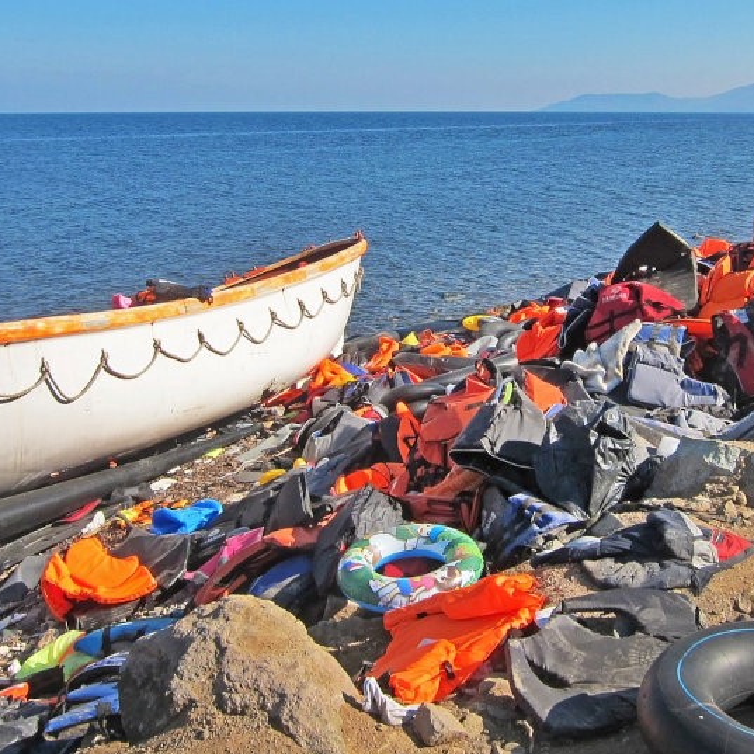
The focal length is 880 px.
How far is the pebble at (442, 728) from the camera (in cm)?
322.5
